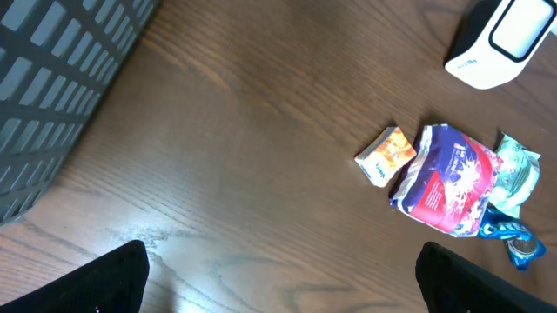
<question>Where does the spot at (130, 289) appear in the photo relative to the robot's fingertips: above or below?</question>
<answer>Below.</answer>
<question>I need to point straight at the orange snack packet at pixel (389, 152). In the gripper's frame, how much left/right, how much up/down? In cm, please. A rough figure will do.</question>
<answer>Right 15 centimetres / down 9 centimetres.</answer>
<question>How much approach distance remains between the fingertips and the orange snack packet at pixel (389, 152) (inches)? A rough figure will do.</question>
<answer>Approximately 11 inches.</answer>
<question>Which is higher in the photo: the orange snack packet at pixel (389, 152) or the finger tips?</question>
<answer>The orange snack packet at pixel (389, 152).</answer>
